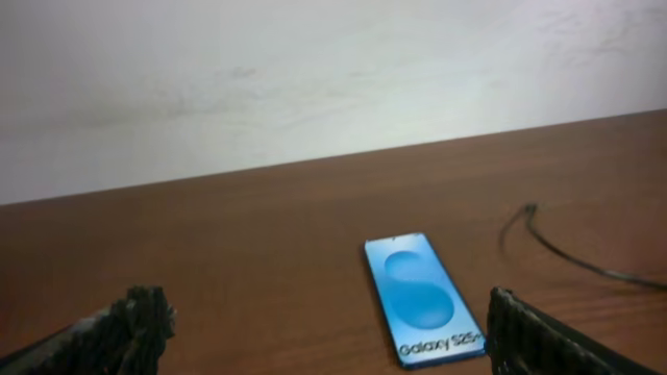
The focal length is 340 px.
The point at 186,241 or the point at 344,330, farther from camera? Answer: the point at 186,241
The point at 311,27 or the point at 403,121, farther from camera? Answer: the point at 403,121
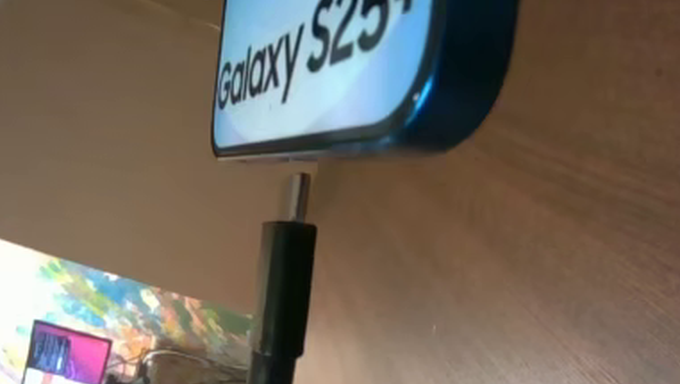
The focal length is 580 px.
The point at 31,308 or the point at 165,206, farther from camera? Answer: the point at 31,308
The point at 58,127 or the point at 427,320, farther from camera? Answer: the point at 58,127
